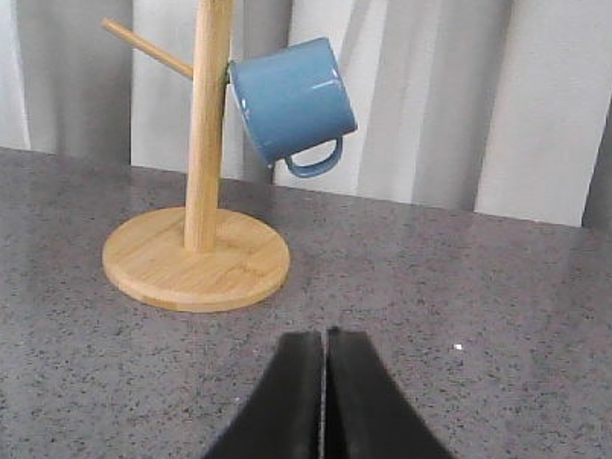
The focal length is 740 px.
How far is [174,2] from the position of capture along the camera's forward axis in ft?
2.102

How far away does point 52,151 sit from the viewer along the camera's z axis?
704 mm

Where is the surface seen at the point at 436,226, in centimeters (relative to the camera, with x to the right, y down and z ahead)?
(11.2, -0.3, 63.8)

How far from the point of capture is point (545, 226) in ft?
2.166

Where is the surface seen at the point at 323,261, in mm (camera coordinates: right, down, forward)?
(13, 24, 565)

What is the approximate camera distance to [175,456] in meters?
0.379

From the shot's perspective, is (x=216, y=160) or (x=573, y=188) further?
(x=573, y=188)

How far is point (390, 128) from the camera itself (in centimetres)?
64.9

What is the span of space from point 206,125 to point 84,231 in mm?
145

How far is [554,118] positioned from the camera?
2.044 ft

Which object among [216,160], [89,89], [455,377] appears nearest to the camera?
[455,377]

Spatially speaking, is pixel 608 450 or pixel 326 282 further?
pixel 326 282

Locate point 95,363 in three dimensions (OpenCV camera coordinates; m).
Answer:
(-0.120, 0.076, 0.435)

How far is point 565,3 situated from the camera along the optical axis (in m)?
0.576

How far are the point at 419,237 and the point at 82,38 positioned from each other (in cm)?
35.0

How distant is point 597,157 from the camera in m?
0.653

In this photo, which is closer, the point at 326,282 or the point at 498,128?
the point at 326,282

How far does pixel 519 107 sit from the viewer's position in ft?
2.050

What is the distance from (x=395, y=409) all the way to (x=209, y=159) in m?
0.428

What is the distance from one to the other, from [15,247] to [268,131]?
20.8 centimetres

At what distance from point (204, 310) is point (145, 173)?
22.3 cm

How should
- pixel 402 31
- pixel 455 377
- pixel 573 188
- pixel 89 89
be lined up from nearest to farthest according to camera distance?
pixel 455 377 → pixel 402 31 → pixel 573 188 → pixel 89 89

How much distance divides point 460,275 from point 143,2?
0.358 m
